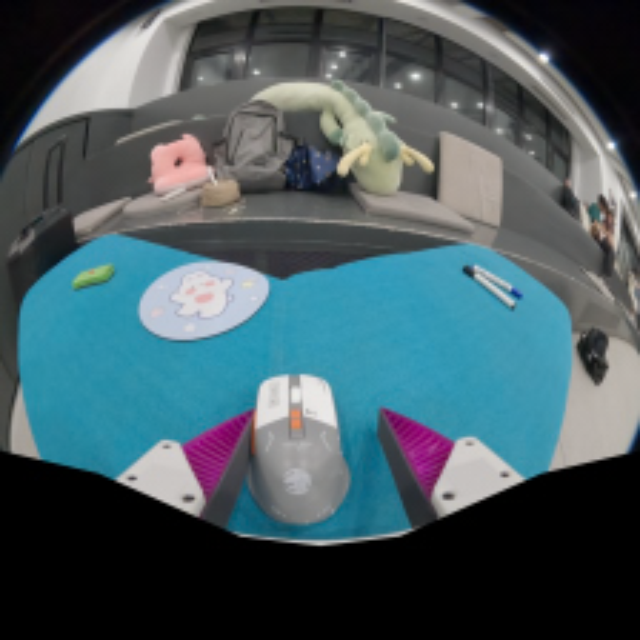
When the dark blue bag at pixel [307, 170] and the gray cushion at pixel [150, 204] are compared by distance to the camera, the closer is the gray cushion.
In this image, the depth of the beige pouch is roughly 72.2cm.
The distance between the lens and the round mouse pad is 31.9cm.
